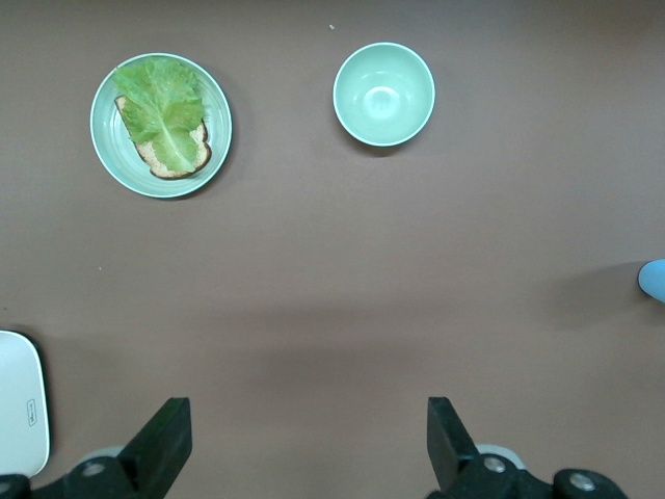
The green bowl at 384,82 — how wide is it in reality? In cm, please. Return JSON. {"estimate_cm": 13.6}
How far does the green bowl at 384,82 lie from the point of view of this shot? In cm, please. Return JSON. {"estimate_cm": 57.0}
